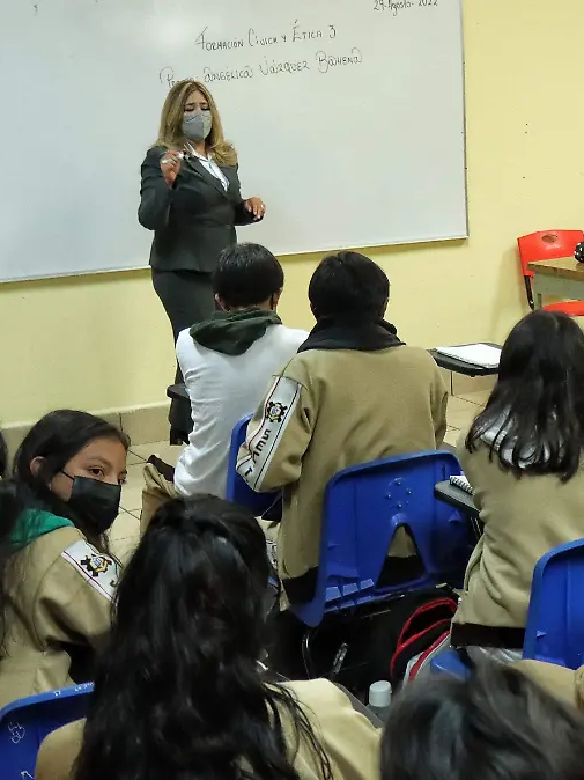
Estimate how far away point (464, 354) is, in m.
4.273
